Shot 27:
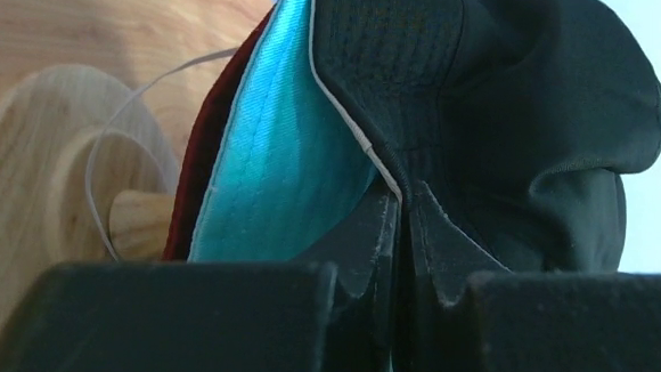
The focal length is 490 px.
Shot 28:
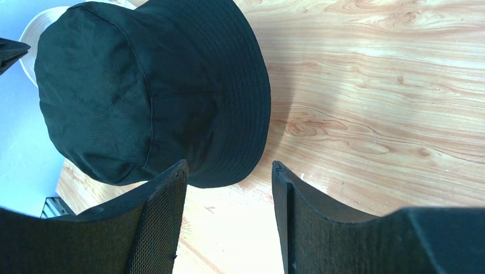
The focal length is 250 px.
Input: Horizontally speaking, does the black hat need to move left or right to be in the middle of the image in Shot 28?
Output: right
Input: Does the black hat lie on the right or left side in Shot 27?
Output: right
